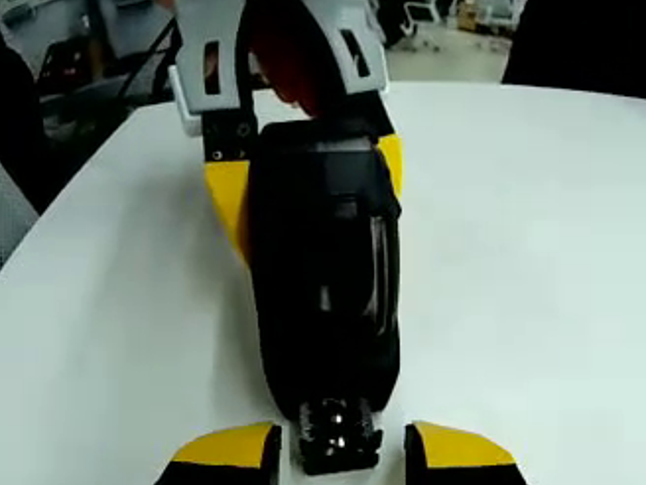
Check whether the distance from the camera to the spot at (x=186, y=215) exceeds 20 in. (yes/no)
No
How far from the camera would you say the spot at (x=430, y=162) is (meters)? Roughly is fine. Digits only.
0.32
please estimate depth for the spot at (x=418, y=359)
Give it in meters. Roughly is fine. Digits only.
0.17
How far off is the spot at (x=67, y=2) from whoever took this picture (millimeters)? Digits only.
930
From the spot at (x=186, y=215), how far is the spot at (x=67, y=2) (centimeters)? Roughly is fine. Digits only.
117
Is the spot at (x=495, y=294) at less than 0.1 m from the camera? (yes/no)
No
